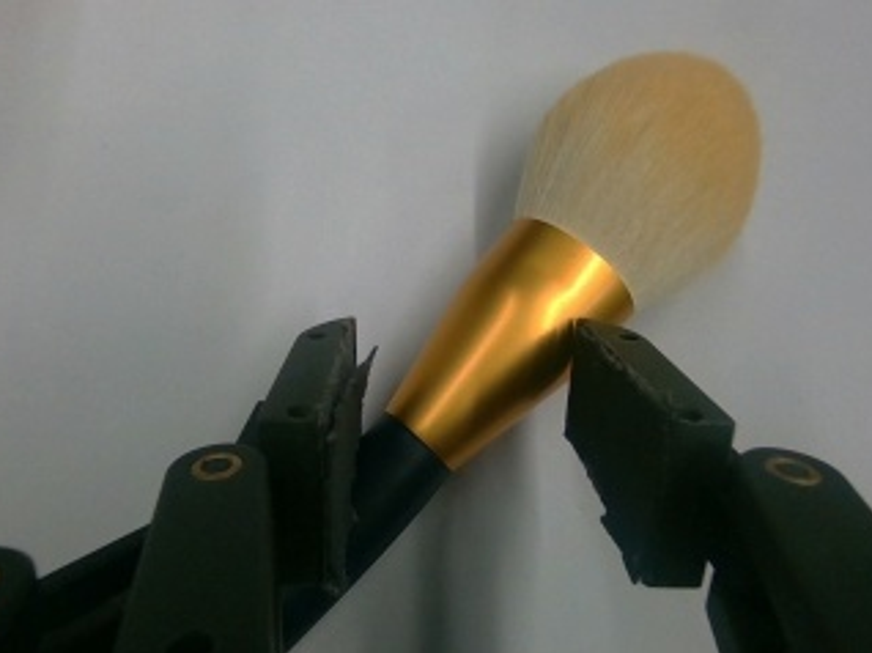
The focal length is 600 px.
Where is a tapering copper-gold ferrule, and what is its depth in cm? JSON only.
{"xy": [492, 363], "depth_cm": 9.3}
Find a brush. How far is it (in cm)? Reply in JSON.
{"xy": [637, 185], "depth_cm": 9.5}
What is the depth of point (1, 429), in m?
0.118
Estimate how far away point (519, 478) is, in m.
0.124
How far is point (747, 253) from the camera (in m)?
0.142
